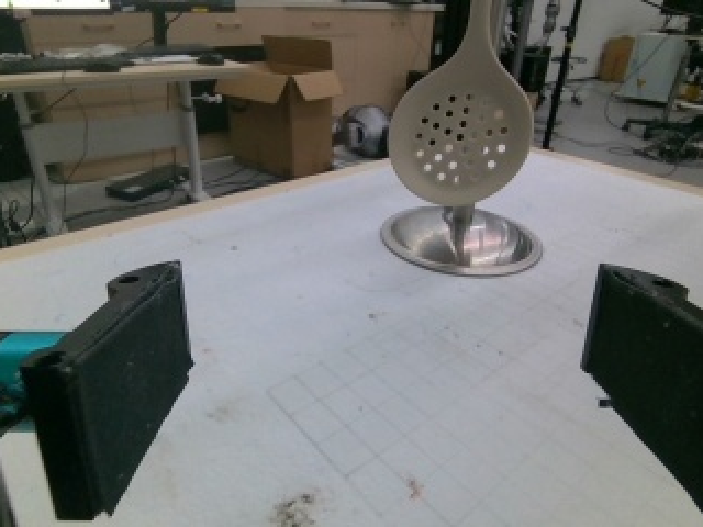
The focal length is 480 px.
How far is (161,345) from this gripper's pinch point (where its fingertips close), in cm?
5.2

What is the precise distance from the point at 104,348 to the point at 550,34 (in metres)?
4.119

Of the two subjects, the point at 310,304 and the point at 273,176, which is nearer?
the point at 310,304

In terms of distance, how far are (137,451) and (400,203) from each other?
0.479 m

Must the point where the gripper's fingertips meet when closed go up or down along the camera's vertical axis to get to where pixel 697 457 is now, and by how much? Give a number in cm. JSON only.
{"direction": "down", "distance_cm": 1.9}

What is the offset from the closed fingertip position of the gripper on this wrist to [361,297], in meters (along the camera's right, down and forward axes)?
(0.001, 0.018, 0.246)

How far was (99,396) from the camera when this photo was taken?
0.061 meters

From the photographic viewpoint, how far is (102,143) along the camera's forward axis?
1.816 metres

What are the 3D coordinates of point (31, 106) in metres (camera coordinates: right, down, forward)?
(-1.334, -0.656, 1.938)

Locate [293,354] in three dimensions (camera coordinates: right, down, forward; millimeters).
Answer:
(-37, 57, 299)

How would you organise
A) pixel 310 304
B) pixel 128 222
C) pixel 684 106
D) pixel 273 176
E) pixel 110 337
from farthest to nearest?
pixel 684 106
pixel 273 176
pixel 128 222
pixel 310 304
pixel 110 337

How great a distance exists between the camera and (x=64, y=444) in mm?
58

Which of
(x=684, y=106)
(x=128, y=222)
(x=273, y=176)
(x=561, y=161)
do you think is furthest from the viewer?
(x=684, y=106)

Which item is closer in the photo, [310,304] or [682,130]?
[310,304]

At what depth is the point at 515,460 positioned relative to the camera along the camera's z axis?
0.236m

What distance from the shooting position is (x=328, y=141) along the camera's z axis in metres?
2.493

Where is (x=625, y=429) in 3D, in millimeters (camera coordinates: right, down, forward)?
(145, 88, 255)

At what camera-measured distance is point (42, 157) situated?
170.1cm

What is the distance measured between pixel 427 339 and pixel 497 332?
50 millimetres

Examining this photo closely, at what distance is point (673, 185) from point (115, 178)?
7.820ft

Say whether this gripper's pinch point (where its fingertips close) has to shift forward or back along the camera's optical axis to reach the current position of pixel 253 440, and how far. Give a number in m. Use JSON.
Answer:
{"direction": "forward", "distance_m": 0.126}

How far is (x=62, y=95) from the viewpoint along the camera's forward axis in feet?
6.427

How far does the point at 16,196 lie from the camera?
210.3cm

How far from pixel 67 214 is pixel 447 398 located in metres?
2.148

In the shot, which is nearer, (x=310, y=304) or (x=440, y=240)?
(x=310, y=304)

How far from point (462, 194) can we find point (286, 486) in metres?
0.242

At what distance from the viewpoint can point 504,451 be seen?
241 mm
